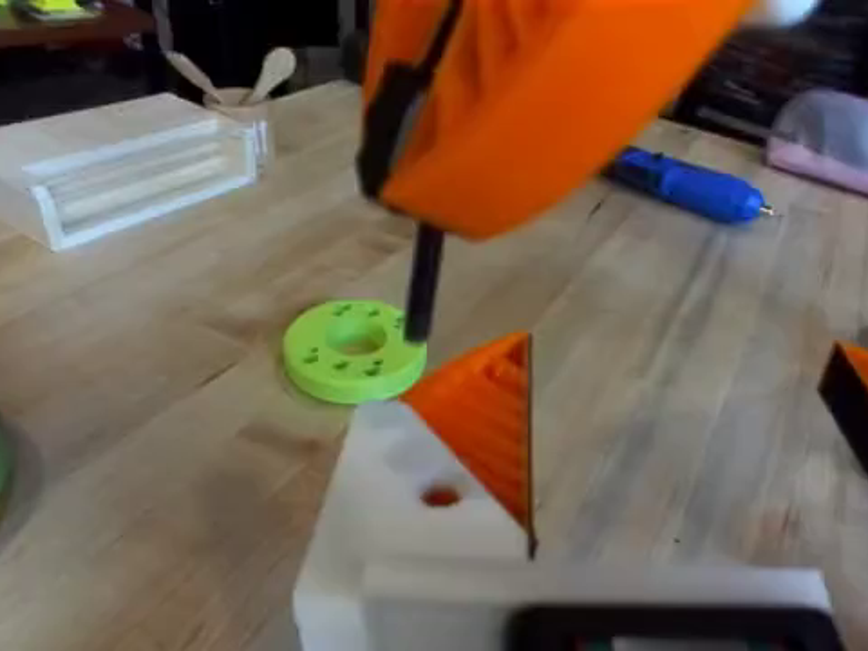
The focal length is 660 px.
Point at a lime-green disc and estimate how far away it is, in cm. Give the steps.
Position in the image: (353, 364)
Opposite edges: (284, 352), (425, 352)
Apparent size = 425 − 284 = 141 px
Physical size ≈ 8.7 cm
Depth = focal length × physical size / apparent size = 660 × 8.7 / 141 = 40.7 cm
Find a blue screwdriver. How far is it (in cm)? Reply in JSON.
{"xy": [702, 190], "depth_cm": 68.6}
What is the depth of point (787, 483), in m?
0.405
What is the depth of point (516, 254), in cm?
58.5
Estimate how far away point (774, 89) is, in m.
1.812
